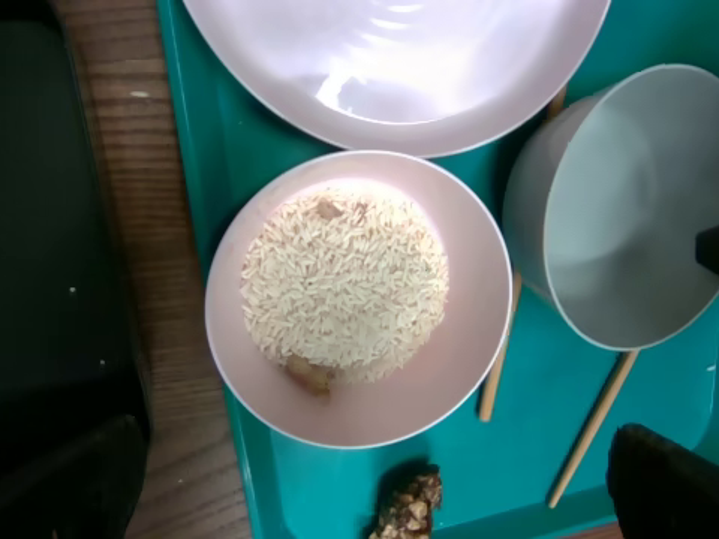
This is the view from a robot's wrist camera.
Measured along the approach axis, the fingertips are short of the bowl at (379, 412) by 0.094 metres.
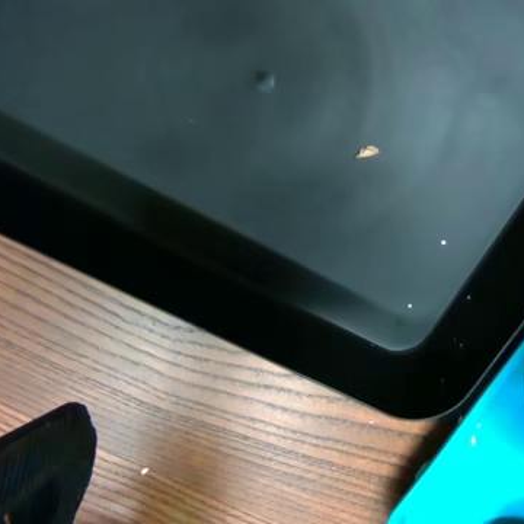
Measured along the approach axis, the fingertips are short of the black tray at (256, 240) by 0.127 metres.
